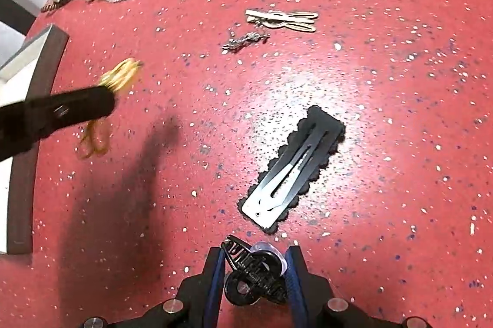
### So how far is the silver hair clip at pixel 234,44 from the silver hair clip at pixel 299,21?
5.4 centimeters

